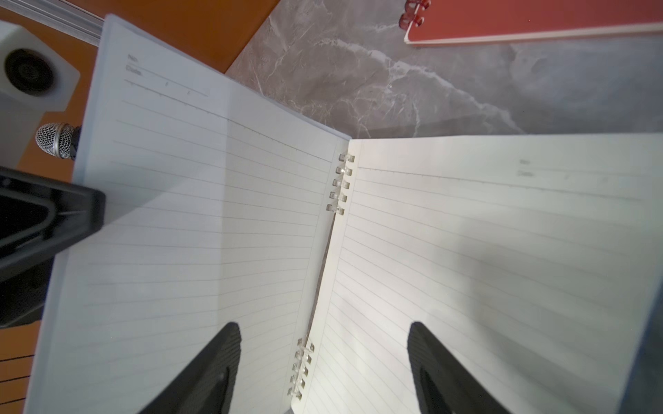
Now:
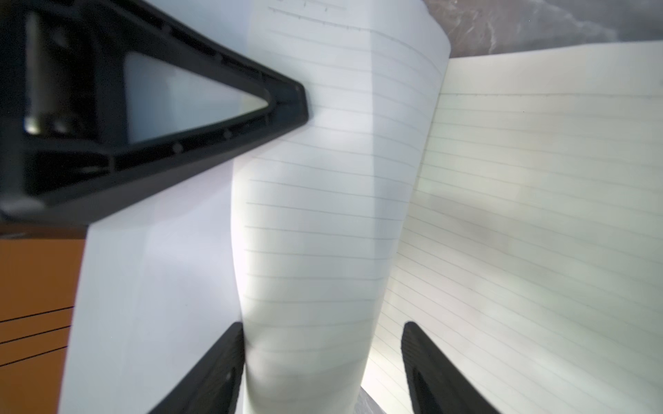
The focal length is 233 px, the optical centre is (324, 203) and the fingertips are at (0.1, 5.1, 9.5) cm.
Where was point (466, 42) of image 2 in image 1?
[399, 120]
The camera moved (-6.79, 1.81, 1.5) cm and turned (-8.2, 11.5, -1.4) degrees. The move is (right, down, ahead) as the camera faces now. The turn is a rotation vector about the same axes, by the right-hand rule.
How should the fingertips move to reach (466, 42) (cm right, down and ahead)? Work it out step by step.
In image 1: (399, 120)
Lens distortion: small
Corrected for the turn = (399, 120) rotated by (8.2, -11.5, 1.4) degrees = (355, 86)
Parallax in x = 355 − 466 = -111 px
Pixels from centre = 355 − 324 = 31 px
Depth = (focal length × move right − pixels from centre × move ahead) / parallax = (233 × (-6.79) − 31 × 1.5) / (-111) = (-1582.07 − 46.5) / (-111) = -1628.57 / (-111) = 14.7 cm
Right of the camera ≈ 9.0 cm
Down from the camera ≈ -9.5 cm
Offset = (right, down, depth) − fingertips = (9.0, -9.5, 14.7) − (0.1, 5.1, 9.5) = (8.9, -14.6, 5.2) cm
Between the fingers? no
